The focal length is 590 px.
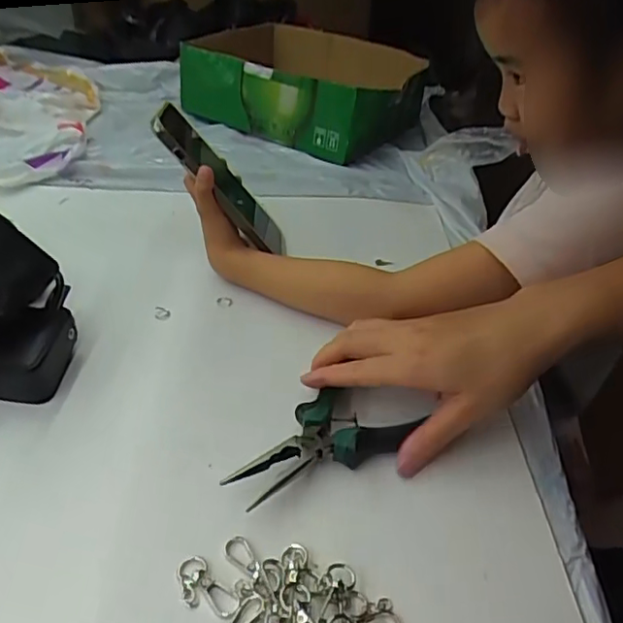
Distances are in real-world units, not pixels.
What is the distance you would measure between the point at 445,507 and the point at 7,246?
334 mm

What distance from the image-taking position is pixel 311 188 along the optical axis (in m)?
0.688

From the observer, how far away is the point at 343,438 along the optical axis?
0.363 metres

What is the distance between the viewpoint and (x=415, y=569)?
316 millimetres

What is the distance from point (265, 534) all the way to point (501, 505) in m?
0.139

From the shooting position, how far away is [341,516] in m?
0.340

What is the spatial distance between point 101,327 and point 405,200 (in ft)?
1.242

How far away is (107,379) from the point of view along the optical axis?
0.430m

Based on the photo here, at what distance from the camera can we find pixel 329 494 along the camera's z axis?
0.351 meters

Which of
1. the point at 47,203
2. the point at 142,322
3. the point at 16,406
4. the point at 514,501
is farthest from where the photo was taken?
the point at 47,203

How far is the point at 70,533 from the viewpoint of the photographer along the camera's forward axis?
0.326 metres

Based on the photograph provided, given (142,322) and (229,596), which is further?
(142,322)

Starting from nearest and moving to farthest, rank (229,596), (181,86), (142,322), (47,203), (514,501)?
(229,596) < (514,501) < (142,322) < (47,203) < (181,86)

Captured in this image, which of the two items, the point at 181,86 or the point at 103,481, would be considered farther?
the point at 181,86

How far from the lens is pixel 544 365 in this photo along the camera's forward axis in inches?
13.97

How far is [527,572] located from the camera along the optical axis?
314 mm

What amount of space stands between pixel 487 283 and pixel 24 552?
35.0 centimetres

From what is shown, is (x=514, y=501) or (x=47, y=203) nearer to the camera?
(x=514, y=501)

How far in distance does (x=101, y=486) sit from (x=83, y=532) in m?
0.034

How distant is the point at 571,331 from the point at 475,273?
0.107m

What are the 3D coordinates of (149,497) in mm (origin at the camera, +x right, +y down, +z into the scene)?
(-98, 112, 355)

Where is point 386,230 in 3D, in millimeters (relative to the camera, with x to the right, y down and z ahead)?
(89, -96, 696)

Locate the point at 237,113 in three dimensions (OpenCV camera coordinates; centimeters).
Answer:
(-9.9, -26.6, 78.7)
